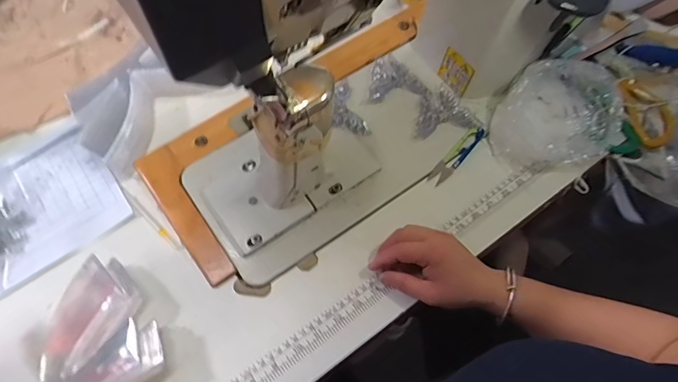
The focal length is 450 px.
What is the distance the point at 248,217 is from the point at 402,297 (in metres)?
0.196

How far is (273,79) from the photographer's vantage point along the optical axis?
1.173 ft

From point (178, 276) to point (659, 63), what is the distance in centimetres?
68.7

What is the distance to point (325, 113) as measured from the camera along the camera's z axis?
1.345 ft

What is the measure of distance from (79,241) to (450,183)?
45.0cm

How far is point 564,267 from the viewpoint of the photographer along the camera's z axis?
1123mm

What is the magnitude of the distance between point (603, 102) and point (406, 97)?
24.1cm

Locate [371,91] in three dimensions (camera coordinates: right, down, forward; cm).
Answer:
(4.2, -13.2, 59.4)

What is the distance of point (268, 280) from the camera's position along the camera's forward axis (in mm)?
501

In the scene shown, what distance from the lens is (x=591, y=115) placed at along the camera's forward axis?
55.9 centimetres

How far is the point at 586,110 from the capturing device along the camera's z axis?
0.559 meters

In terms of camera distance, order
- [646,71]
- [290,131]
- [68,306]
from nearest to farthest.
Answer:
[290,131] → [68,306] → [646,71]

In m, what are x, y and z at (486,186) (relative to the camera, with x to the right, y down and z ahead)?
(0.182, -0.006, 0.556)

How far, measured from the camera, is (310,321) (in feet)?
1.569

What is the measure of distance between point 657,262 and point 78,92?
2.966 ft

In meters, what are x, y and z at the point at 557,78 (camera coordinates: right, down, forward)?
(0.267, -0.137, 0.549)

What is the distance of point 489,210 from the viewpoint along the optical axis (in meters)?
0.540

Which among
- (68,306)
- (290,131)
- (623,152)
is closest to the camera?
(290,131)

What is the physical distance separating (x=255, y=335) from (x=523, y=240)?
511mm

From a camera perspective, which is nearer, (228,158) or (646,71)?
(228,158)

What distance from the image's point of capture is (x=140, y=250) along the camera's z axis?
524 mm

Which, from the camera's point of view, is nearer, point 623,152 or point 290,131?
point 290,131

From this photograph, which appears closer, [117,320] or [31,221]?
[117,320]
